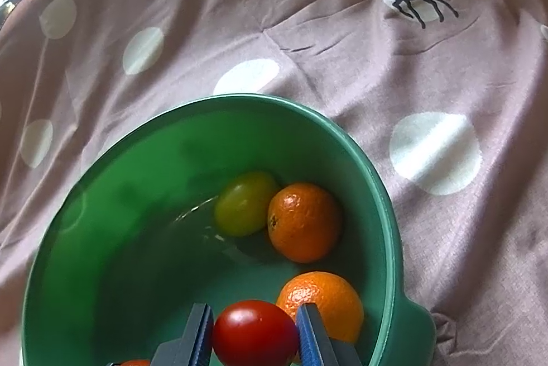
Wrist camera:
[request] Which horizontal direction does the cloth near (528, 129) take toward the large orange near (302, 215) in this image, right or left?
[reply] left
[request] The gripper's maximum opening is 5cm. Is the large orange near (302, 215) too wide to go between the fingers? Answer yes or no.
[reply] no
[request] Which way, left or right, should the green bowl near (131, 248) be dragged across the image to reach the large orange near (302, 215)?
[reply] right
[request] To drag the large orange near (302, 215) across to the cloth near (528, 129), does it go up or down in the image?
[reply] up
[request] Answer down or up: on screen, which way is the cloth near (528, 129) from the green bowl near (131, 248)?
[reply] up
